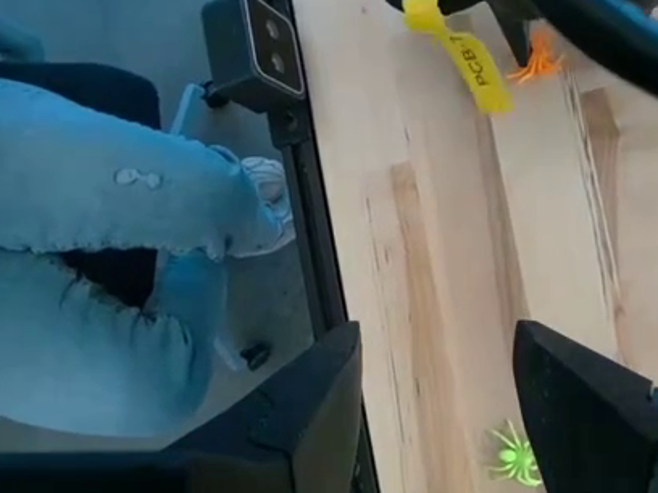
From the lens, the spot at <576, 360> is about 0.08 m away.
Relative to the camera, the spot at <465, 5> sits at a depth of 0.22 m.
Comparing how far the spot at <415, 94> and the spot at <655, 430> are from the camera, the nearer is the spot at <655, 430>.
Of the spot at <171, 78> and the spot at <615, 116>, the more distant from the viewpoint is the spot at <171, 78>.
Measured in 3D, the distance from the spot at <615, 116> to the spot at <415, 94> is 0.10 m.
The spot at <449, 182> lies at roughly 0.27 m from the camera.
